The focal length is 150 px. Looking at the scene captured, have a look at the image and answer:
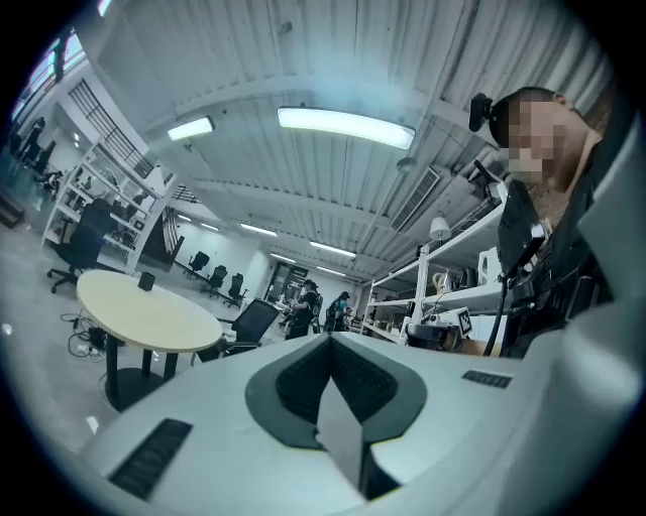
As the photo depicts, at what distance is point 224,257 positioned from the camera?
4.867 metres

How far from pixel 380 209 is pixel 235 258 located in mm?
4867

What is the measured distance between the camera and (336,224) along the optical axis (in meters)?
3.348

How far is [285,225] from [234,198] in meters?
1.548

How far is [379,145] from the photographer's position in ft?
4.677

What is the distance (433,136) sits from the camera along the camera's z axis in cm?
109.4

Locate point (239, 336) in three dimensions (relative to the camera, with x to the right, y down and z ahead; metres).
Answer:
(-0.867, 0.811, 1.317)

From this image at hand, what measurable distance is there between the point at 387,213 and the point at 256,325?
8.244ft

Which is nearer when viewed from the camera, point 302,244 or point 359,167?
point 359,167

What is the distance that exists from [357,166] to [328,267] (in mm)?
3600

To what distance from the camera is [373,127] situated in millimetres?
960

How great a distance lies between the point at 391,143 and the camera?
103.6cm

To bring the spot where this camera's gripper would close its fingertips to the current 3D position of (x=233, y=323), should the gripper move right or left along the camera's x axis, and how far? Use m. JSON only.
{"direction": "left", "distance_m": 0.992}

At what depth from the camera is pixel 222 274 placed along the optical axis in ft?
15.724

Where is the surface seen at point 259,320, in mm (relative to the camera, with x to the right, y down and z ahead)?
(-648, 643, 1370)

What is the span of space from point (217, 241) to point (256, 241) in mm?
1583

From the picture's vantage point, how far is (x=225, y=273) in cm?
484.1

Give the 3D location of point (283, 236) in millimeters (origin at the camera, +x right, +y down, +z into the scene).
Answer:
(-1324, -615, 4628)

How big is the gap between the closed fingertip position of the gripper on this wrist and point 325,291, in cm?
541.6

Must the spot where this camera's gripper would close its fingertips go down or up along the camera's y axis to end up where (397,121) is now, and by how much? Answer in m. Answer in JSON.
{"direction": "up", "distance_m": 1.348}

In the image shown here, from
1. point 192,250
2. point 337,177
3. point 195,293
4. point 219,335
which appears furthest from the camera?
point 192,250

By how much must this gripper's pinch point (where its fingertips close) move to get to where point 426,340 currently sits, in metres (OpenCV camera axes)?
(0.198, 0.120, 0.146)

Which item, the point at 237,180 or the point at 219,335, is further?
the point at 237,180

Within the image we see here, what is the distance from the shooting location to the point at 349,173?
6.403 ft

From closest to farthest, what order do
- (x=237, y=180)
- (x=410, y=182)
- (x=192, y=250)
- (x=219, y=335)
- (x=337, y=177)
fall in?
(x=219, y=335) < (x=410, y=182) < (x=337, y=177) < (x=237, y=180) < (x=192, y=250)

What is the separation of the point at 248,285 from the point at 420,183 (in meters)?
5.344

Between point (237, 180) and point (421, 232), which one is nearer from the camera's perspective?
point (421, 232)
